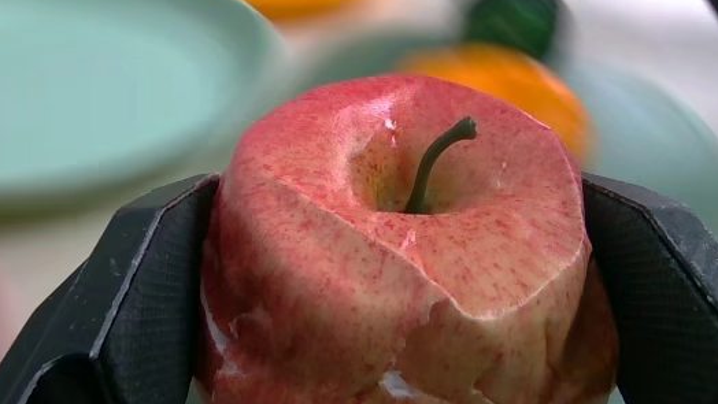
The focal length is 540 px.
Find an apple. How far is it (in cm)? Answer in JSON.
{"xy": [396, 323], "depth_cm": 6.2}
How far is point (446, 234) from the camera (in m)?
0.072
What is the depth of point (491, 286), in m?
0.065
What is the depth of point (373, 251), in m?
0.067
